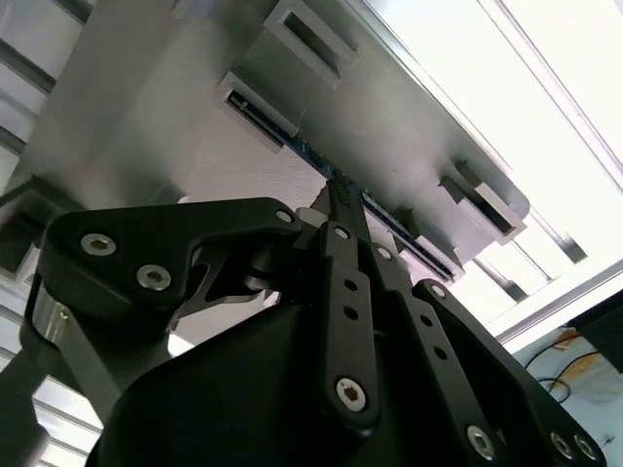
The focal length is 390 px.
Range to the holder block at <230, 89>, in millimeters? 150 millimeters
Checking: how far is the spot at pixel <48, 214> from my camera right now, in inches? 7.8 inches
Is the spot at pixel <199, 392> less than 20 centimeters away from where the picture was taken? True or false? true
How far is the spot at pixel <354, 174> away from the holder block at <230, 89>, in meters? 0.073 meters
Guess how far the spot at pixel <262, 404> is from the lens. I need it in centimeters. 6.5 centimeters
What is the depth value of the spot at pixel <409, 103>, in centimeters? 17.5 centimeters
